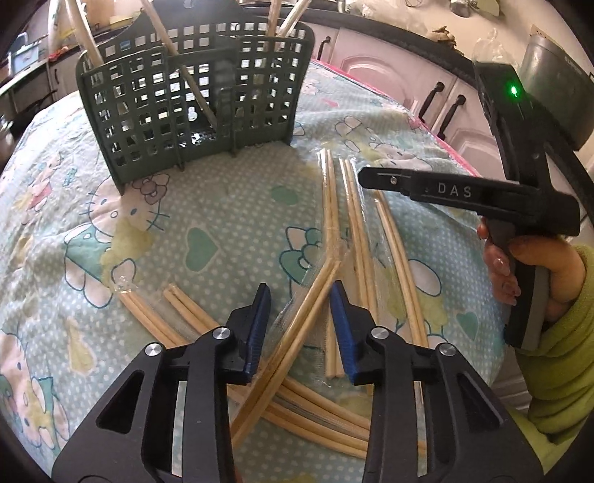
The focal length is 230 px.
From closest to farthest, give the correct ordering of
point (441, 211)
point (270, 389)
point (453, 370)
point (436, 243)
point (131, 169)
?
point (453, 370)
point (270, 389)
point (131, 169)
point (436, 243)
point (441, 211)

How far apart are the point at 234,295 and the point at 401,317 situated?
104 mm

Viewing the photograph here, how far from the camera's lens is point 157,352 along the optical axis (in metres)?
0.060

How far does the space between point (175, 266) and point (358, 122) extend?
0.269m

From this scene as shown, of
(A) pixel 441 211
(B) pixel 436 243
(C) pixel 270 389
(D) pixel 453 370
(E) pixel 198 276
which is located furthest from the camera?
(A) pixel 441 211

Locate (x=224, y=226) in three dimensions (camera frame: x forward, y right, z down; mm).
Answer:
(146, -48, -7)

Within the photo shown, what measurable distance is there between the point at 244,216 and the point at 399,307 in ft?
0.394

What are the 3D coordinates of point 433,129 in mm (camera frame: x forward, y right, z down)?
(414, 313, -247)

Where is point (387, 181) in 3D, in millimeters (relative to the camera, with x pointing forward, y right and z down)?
(167, 72, -44)

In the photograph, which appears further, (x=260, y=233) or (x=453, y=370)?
(x=260, y=233)

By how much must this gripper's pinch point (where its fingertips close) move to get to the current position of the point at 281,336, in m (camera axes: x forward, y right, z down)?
(-0.017, -0.008, 0.018)

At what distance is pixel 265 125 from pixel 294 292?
0.497 feet

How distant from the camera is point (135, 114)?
11.4cm

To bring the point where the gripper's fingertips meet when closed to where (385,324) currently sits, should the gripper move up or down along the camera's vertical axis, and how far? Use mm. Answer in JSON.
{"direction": "down", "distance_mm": 19}

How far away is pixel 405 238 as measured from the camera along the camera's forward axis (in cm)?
16.8

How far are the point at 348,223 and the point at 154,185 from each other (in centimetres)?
15.6

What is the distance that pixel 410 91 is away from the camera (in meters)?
0.415

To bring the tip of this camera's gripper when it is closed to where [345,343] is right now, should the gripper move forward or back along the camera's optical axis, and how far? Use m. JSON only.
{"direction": "back", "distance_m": 0.052}

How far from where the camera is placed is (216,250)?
135 millimetres

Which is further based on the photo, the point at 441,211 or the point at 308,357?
the point at 441,211

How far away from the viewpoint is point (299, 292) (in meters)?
0.130

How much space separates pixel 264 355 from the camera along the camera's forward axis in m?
0.106

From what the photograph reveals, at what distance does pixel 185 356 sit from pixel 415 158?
0.306 m

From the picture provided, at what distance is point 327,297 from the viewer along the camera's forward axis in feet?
0.425

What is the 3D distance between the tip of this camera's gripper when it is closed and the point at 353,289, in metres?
0.036

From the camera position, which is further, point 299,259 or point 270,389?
point 299,259

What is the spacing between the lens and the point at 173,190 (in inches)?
6.10
